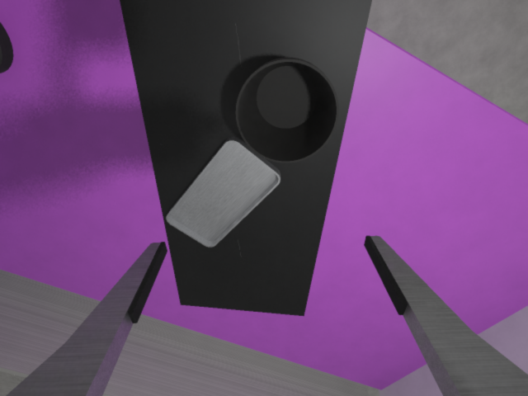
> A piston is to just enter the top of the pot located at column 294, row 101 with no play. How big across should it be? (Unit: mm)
108
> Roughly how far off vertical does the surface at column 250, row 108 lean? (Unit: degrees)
14
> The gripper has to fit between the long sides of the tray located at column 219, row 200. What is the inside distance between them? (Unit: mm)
98
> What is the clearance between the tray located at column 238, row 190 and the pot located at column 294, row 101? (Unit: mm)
38
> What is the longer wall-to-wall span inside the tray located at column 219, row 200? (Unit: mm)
201
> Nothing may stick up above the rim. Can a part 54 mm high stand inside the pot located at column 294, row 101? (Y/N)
Y
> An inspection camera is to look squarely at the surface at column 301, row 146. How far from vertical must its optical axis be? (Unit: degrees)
84
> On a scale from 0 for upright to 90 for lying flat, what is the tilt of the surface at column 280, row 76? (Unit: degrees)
90
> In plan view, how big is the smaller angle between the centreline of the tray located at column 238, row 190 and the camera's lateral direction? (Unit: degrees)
50
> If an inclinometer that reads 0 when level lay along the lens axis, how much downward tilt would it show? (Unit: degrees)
57
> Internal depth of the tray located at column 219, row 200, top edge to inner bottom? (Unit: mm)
13
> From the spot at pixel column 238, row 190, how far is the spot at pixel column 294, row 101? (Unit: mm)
169
